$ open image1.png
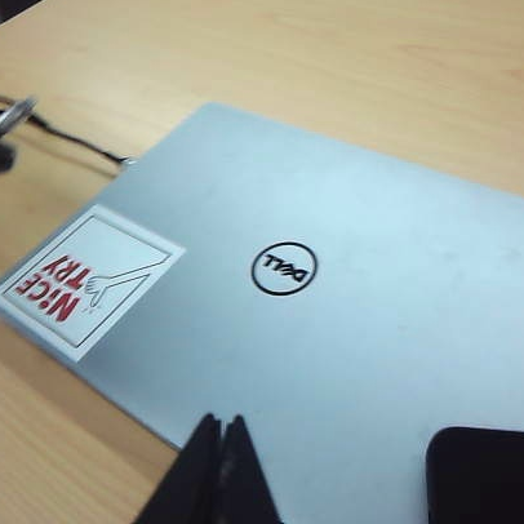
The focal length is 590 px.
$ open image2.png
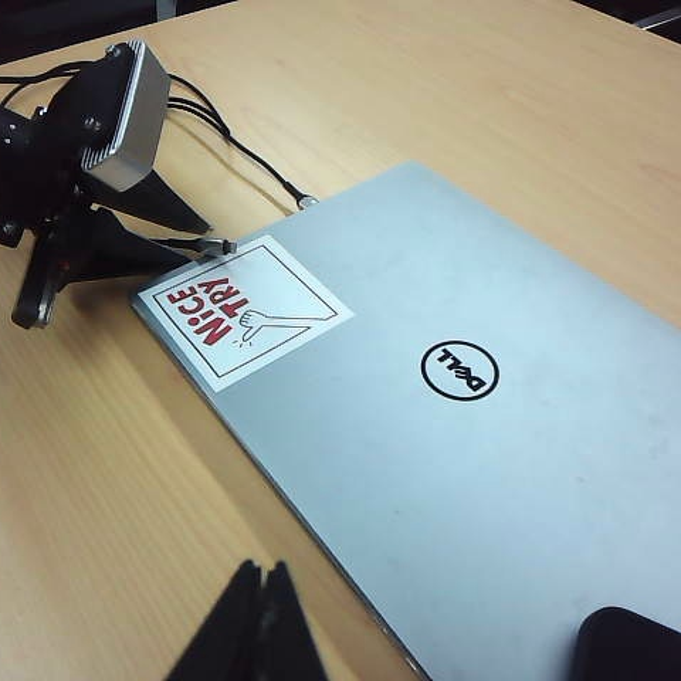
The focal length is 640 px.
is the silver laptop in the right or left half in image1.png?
right

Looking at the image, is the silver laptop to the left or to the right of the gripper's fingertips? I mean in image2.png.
right

